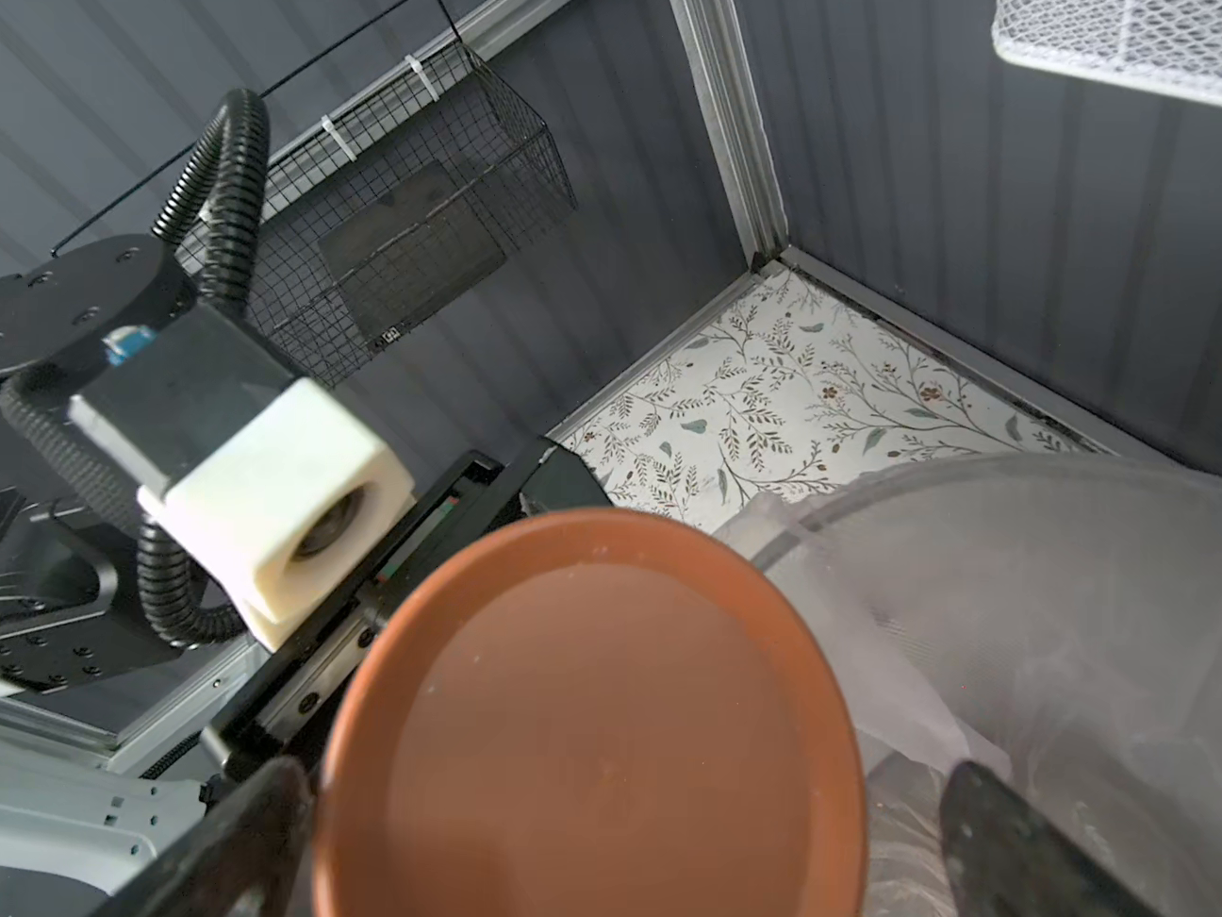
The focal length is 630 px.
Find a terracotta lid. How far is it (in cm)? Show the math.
Position in the image: (591, 807)
Edges: (326, 761), (858, 761)
Size in the image = 858 − 326 = 532 px
Physical size ≈ 7.6 cm
Distance from the camera = focal length × physical size / size in the image = 630 × 7.6 / 532 = 9.0 cm
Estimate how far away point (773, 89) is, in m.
0.662
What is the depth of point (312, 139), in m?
0.549
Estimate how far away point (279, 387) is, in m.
0.109
